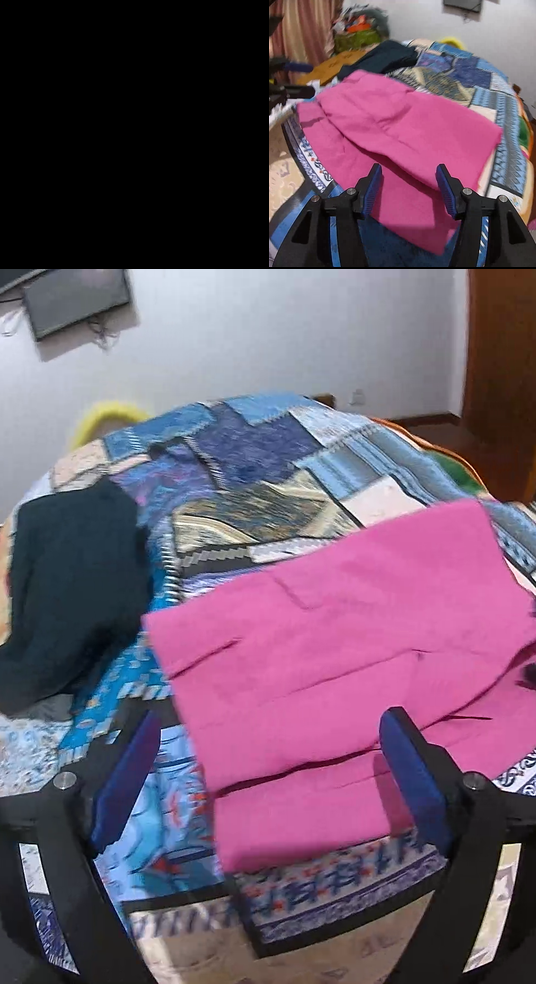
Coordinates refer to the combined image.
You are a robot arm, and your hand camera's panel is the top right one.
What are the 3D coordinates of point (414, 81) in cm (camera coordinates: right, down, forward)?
(3.4, -15.7, 36.3)

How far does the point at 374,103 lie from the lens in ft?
0.624

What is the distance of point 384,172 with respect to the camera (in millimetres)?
130

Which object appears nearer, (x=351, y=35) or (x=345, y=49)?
(x=351, y=35)

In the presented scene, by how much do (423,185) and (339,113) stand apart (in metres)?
0.143

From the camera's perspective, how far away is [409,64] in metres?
0.475

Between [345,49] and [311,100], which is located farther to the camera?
[345,49]

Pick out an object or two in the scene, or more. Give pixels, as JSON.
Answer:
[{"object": "pinkish curtain", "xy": [298, 31]}]

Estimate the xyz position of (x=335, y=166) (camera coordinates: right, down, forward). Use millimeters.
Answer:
(-73, 36, 121)

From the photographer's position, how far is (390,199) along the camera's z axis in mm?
113

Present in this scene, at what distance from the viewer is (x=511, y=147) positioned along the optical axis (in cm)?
20.2

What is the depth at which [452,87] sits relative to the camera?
403 mm

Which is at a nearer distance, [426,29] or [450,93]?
[450,93]

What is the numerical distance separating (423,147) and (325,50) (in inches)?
77.78

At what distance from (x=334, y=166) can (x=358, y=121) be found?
65 mm

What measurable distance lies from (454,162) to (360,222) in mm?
132

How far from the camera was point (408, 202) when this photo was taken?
0.368 feet

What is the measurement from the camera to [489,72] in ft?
1.466
